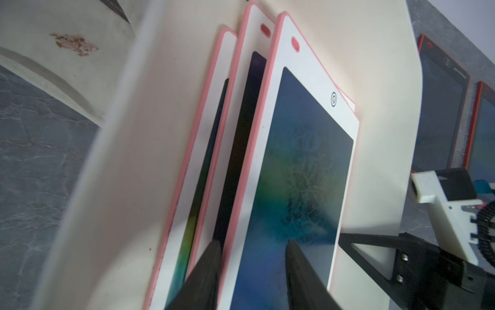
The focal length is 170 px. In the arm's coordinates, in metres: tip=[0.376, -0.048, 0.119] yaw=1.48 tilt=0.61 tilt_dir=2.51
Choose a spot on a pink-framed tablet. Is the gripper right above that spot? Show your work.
Pink-framed tablet: pixel (289, 202)
Spot straight below the gripper: (246, 246)
Offset right in the picture ≈ 0.039 m
Offset up in the picture ≈ 0.017 m
Picture right, in the arm's axes = (cos(yaw), sin(yaw)) = (cos(1.48), sin(1.48)) = (0.091, 0.996)
Picture up, in the arm's axes = (-sin(yaw), cos(yaw)) = (-0.996, 0.091)
Move = offset right × picture right + offset up × picture up = 0.039 × (0.091, 0.996) + 0.017 × (-0.996, 0.091) = (-0.013, 0.040) m
New position = tip + move = (0.376, -0.048) + (-0.013, 0.040) = (0.363, -0.008) m
Distance to move = √((-0.013)² + 0.040²) = 0.042 m
Lined up (within 0.02 m)? 0.042 ≥ 0.02, so no
